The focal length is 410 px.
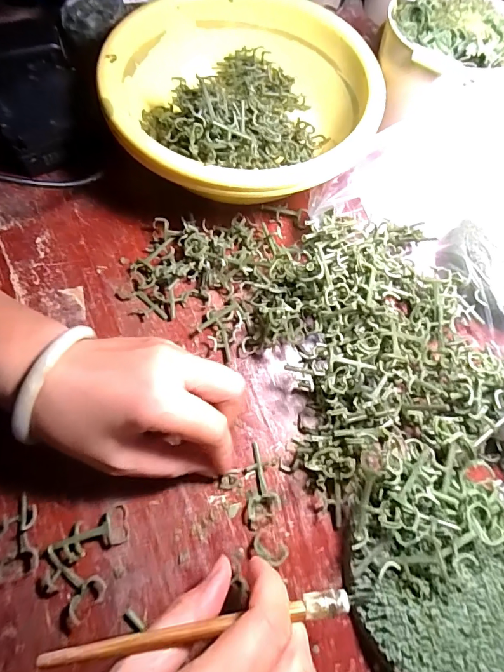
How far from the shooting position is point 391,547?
0.27m

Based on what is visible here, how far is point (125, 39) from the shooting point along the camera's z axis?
29.4 cm

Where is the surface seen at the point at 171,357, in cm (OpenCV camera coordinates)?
(-4.6, 0.5, 24.5)

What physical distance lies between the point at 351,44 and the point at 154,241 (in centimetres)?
24.8

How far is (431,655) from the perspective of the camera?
0.26 m

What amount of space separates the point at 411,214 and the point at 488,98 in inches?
4.15

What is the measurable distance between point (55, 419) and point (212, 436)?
0.08 m

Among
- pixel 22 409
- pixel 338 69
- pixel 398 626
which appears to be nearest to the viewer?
pixel 22 409

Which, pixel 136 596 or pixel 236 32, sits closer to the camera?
pixel 136 596

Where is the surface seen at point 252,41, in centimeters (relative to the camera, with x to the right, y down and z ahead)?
(0.1, -30.7, 35.5)

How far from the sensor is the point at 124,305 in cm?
32.0

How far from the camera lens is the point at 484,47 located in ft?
0.82

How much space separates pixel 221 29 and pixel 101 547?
1.422ft

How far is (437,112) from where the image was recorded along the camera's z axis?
0.29 meters

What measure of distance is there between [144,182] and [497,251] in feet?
0.96

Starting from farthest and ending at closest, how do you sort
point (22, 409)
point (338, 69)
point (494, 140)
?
point (338, 69), point (494, 140), point (22, 409)

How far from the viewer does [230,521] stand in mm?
287

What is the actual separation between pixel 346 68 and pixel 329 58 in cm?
2.3

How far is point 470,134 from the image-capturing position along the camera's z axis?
0.29m

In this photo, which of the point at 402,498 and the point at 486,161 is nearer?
the point at 402,498

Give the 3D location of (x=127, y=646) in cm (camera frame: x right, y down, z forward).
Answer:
(-5.5, 12.8, 22.0)

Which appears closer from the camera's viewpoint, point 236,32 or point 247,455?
point 247,455

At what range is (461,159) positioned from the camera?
30.7 cm
